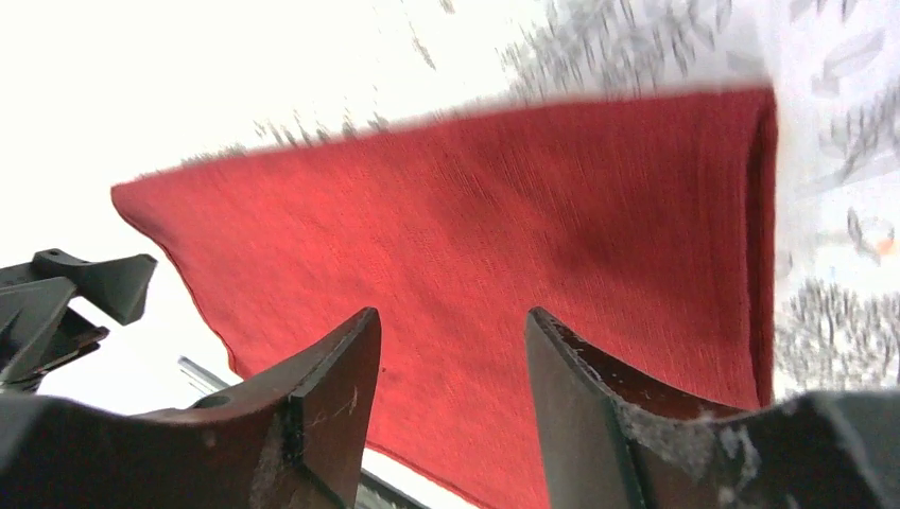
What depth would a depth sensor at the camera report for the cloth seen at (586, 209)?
about 140 millimetres
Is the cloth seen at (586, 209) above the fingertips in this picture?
yes
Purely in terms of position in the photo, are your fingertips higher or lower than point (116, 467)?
higher
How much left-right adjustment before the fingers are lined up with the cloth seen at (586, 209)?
41 millimetres to the right
